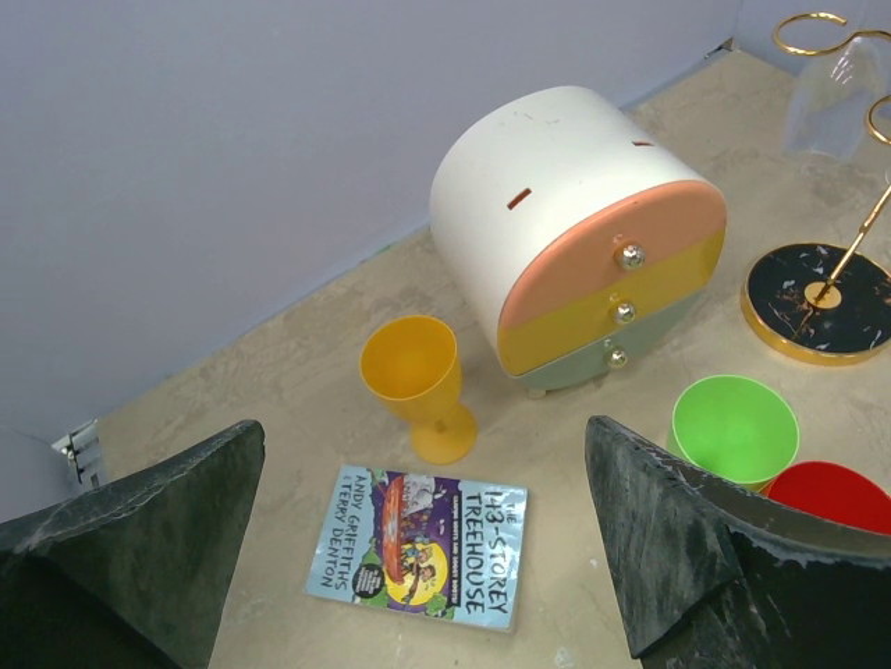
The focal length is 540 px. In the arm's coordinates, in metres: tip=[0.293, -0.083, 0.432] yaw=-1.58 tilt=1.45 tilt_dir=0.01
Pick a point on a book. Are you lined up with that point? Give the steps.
Book: pixel (419, 544)
Where the gripper would land if it went straight down: (523, 632)
Offset right in the picture ≈ -0.092 m
Offset up in the picture ≈ 0.075 m
Picture right, in the arm's axes = (cos(yaw), sin(yaw)) = (cos(-1.58), sin(-1.58)) = (-0.009, -1.000)
Picture up, in the arm's axes = (-sin(yaw), cos(yaw)) = (1.000, -0.009)
Move = offset right × picture right + offset up × picture up = -0.092 × (-0.009, -1.000) + 0.075 × (1.000, -0.009) = (0.076, 0.091) m
New position = tip + move = (0.293, -0.083) + (0.076, 0.091) = (0.369, 0.008) m
Distance to move = √(0.076² + 0.091²) = 0.119 m
Lined up (within 0.02 m)? 0.119 ≥ 0.02, so no
